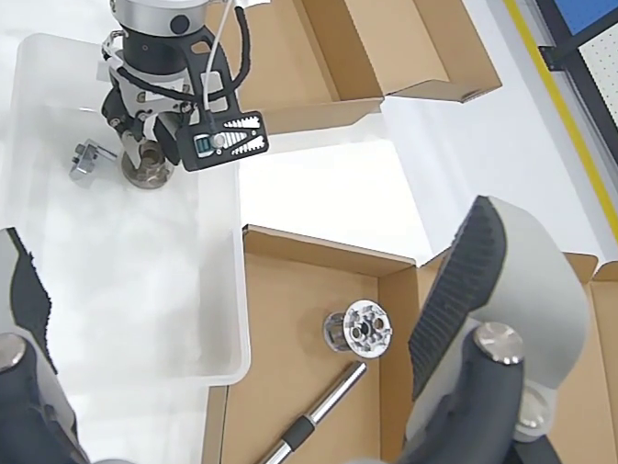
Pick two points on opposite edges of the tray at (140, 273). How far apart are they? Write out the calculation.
Physical size ≈ 21.6 cm
Edge pixels: (4, 218), (239, 202)
Size in the image = √((239 − 4)² + (218 − 202)²) = 236 px
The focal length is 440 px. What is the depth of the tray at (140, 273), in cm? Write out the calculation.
Distance = focal length × physical size ÷ size in the image = 440 × 21.6 ÷ 236 = 40.3 cm
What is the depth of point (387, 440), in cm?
46.0
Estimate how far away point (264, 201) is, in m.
0.522
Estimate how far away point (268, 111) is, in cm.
49.5
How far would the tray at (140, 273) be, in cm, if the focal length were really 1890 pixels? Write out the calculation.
Distance = focal length × physical size ÷ size in the image = 1890 × 21.6 ÷ 236 = 173.0 cm
